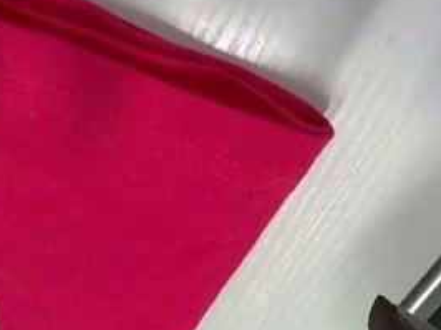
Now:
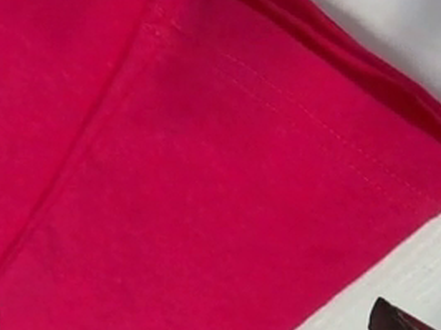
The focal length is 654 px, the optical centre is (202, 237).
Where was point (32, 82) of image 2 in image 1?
out of view
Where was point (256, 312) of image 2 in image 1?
[151, 322]
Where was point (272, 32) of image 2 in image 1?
[65, 49]
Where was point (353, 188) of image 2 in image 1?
[202, 182]
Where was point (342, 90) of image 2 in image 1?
[156, 91]
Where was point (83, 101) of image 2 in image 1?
out of view
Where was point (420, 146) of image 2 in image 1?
[251, 128]
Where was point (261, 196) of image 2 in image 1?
[116, 210]
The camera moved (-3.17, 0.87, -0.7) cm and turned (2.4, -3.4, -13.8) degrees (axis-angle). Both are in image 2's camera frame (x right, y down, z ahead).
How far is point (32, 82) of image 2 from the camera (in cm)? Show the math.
Match in image 1: out of view, so can't triangulate
Estimated depth ≈ 19.8 cm
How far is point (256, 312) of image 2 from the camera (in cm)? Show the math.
Match in image 1: (151, 322)
Lens distortion: small
With the camera's turn undone = (151, 322) rotated by (-2.4, 3.4, 13.8) degrees = (167, 339)
Shift in x = 167 − 256 = -89 px
Pixels from centre = 167 − 202 = -35 px
Depth = (focal length × move right − pixels from centre × move ahead) / shift = (654 × (-3.17) − (-35) × (-0.7)) / (-89) = (-2073.18 − 24.5) / (-89) = -2097.68 / (-89) = 23.6 cm
